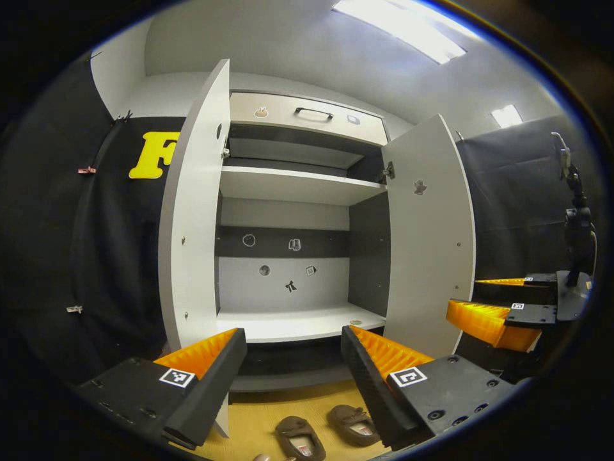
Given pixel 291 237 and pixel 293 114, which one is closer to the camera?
pixel 293 114

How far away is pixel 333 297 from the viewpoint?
31.0cm

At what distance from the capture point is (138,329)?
27.1 cm

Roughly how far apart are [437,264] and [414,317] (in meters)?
0.067

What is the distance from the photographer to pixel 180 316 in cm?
7.3

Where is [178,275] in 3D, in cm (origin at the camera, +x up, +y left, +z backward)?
(-2.3, 5.7, -7.6)

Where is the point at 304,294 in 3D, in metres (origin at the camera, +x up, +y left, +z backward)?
(-0.109, 0.003, -0.296)

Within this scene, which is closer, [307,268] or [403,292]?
[403,292]

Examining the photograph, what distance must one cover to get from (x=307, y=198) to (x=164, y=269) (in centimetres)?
25.3

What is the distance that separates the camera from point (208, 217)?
144mm

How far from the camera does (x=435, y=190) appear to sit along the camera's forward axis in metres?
0.170

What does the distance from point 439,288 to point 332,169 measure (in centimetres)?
28.3

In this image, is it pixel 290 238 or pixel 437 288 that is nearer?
pixel 437 288

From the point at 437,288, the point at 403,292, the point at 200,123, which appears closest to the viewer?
the point at 200,123

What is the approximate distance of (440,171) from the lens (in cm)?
16.2

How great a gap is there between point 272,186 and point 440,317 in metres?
0.252

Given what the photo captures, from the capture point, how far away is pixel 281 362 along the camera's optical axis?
22.2cm

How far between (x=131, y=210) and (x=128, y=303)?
23.1cm

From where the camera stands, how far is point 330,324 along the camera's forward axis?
0.696ft

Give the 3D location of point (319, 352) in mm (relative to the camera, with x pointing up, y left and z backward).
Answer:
(-205, -22, -254)

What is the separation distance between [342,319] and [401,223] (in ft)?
0.491

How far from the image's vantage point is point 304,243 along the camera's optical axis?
31.3 centimetres

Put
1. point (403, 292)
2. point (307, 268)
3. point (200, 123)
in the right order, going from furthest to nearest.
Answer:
1. point (307, 268)
2. point (403, 292)
3. point (200, 123)
